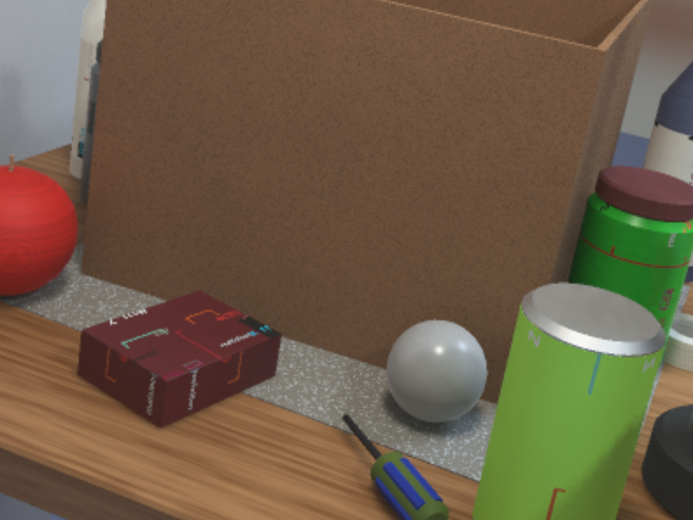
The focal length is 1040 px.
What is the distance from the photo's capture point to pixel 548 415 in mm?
458

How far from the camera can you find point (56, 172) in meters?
0.87

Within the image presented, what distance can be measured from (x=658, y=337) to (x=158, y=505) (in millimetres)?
241

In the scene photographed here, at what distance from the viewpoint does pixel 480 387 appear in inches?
22.84

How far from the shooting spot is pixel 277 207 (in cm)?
63.7

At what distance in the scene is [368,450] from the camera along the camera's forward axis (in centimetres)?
54.6

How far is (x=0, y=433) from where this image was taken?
20.85 inches

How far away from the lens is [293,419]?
58.2cm

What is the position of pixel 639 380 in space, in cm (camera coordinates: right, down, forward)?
(12.7, 5.2, 45.1)

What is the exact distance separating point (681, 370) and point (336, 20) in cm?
34.2

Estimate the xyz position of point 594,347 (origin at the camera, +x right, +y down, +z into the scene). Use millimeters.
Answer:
(105, 37, 441)

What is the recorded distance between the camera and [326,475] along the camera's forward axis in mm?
538

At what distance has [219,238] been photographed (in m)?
0.66

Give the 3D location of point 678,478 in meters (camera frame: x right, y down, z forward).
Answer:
(0.171, 0.112, 0.541)
